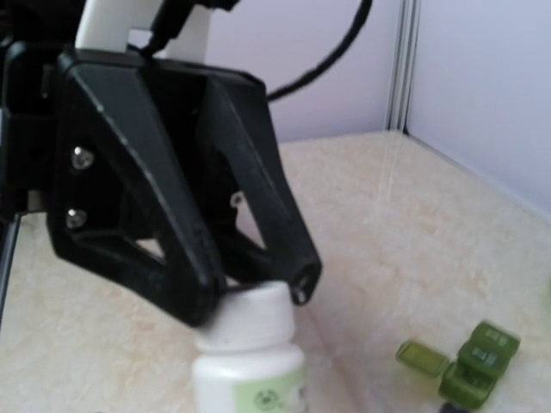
Operator: Out of the surface at (311, 137) and the surface at (486, 12), which one is the farther away?
Robot: the surface at (311, 137)
Operator: Checking: how far is the surface at (421, 268) from my camera right now? In cm, please.
Robot: 48.2 centimeters
Operator: I'd like the distance from the camera to the surface at (58, 44). In cm, please.
Robot: 13.8 centimeters
Operator: What's the spatial distance between the surface at (421, 268) and the surface at (410, 126)? In cm, please.
Robot: 50.8 centimeters
Operator: The surface at (410, 126) and the surface at (487, 136): which is further from the camera?
Robot: the surface at (410, 126)
Operator: what is distance of the surface at (326, 242) to the camera
In cm, please.
Robot: 52.4 centimeters
Operator: How far do you reckon the surface at (486, 12) is from the surface at (487, 136)? In cm, please.
Robot: 21.1 centimeters
